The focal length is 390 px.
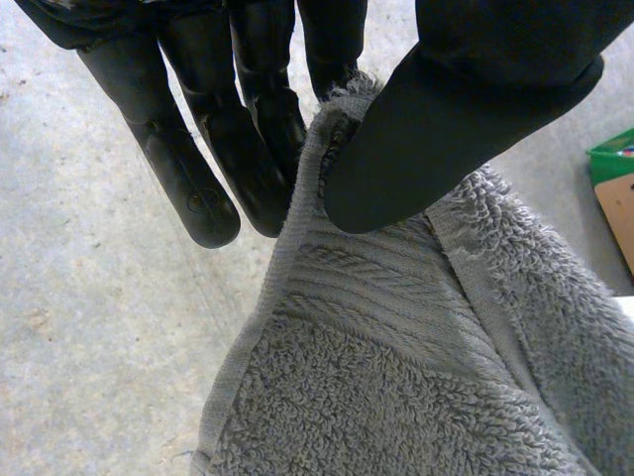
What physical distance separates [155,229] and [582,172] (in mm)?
1324

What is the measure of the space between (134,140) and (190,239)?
20.7 centimetres

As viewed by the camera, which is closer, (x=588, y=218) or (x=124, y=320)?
(x=124, y=320)

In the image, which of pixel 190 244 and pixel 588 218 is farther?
pixel 588 218

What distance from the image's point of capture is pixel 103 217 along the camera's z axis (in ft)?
2.16

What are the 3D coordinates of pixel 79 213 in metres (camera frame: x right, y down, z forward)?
(-0.398, -0.046, 0.645)

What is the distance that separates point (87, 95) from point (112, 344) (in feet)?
1.43

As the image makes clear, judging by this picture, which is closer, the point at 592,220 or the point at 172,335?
the point at 172,335

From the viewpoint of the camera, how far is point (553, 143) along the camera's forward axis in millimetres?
1240

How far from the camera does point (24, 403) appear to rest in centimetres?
56.8

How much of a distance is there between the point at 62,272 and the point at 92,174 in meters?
0.17

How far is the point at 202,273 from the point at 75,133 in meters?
0.32

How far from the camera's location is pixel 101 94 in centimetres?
69.7

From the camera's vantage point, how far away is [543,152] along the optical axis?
1209 mm

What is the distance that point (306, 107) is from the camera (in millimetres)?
871

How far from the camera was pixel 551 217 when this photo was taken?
3.840 ft

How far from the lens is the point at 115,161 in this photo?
683 mm

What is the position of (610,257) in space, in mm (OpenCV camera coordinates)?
(954, 52, 1255)

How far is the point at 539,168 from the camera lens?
118.6 centimetres

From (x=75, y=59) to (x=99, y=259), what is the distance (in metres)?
0.36

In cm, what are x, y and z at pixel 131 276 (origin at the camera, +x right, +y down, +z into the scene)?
(-31.8, 5.9, 65.9)
